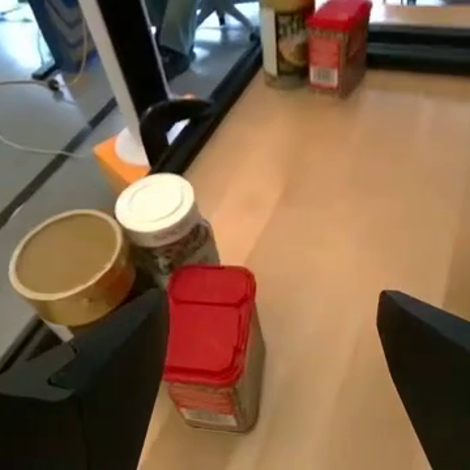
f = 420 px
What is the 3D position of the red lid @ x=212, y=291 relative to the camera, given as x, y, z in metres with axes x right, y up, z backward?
(-0.007, -0.027, -0.218)
